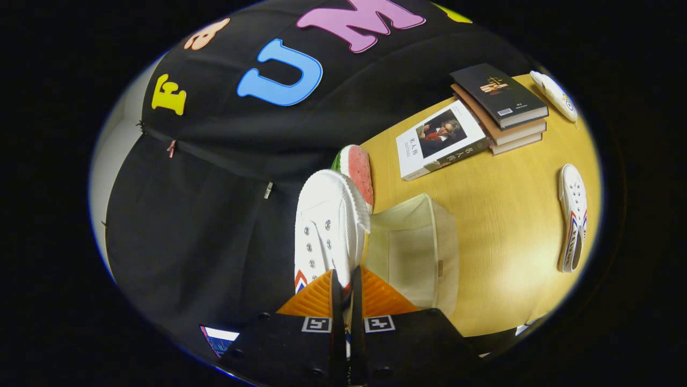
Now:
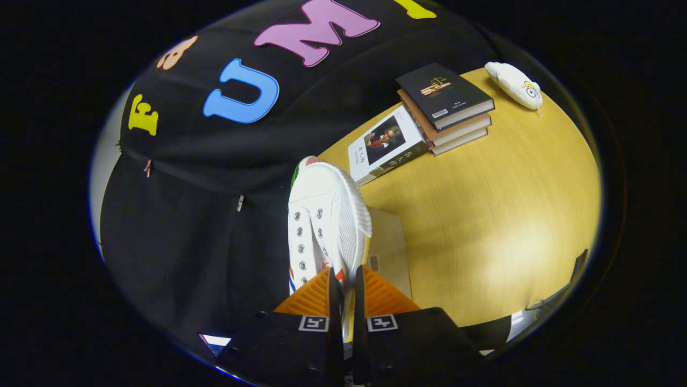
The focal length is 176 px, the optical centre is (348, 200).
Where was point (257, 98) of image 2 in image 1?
[298, 80]
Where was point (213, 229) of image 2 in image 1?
[236, 215]
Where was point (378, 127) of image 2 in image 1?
[432, 120]
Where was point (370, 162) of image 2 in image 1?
[425, 155]
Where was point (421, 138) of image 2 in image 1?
[484, 135]
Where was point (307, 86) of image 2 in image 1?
[352, 72]
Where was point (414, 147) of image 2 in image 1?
[476, 143]
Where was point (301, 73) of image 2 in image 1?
[347, 58]
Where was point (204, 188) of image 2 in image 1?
[230, 172]
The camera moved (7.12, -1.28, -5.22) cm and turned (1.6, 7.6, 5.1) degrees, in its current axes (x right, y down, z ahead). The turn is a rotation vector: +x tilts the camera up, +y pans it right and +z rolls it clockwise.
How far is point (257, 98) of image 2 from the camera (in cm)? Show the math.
In image 1: (298, 80)
Lens distortion: too large to triangulate
Depth by eye ≈ 52.7 cm
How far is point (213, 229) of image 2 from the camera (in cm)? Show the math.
In image 1: (236, 215)
Lens distortion: too large to triangulate
Depth by eye ≈ 80.0 cm
